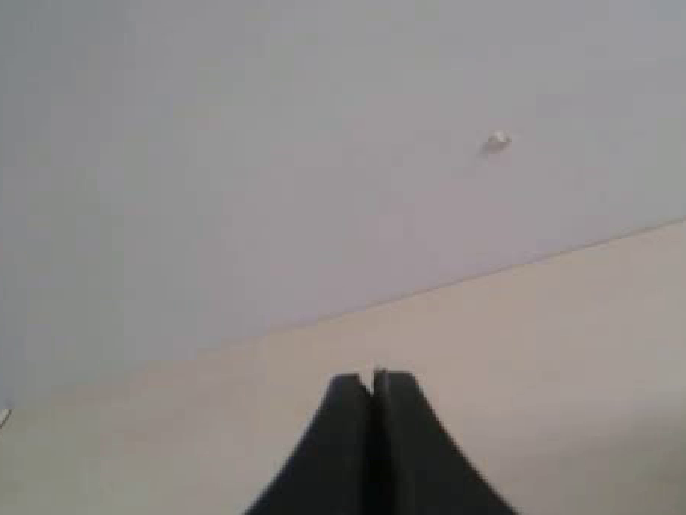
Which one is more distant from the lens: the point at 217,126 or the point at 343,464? point at 217,126
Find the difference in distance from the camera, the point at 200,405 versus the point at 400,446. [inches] 21.6
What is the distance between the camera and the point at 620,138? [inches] 25.3
